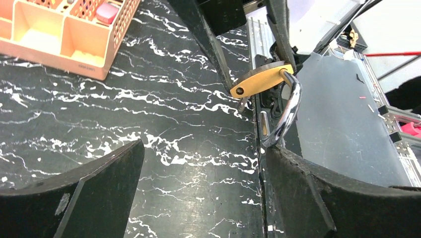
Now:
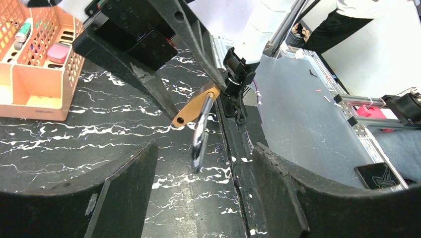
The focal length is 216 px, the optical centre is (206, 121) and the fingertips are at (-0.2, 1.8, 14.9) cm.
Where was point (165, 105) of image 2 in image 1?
[225, 72]
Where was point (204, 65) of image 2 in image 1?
[284, 38]
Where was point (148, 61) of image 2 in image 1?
[214, 22]
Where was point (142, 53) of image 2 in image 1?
[212, 11]
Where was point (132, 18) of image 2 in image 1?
out of view
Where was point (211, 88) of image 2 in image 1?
[284, 65]
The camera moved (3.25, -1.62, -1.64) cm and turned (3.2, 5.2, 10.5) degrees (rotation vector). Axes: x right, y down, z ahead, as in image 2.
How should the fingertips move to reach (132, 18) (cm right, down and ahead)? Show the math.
Match in image 1: out of view, so can't triangulate
Estimated depth ≈ 19.9 cm
Right of the camera = (x - centre x) * depth / focal length = (132 - 206) * 19.9 / 216 = -6.8 cm
Down from the camera = (y - centre y) * depth / focal length = (18 - 121) * 19.9 / 216 = -9.5 cm
From the fingertips = (right, down, depth) - fingertips = (-6.8, -9.5, 19.9) - (-0.2, 1.8, 14.9) = (-6.6, -11.3, 5.0) cm
Between the fingers? no
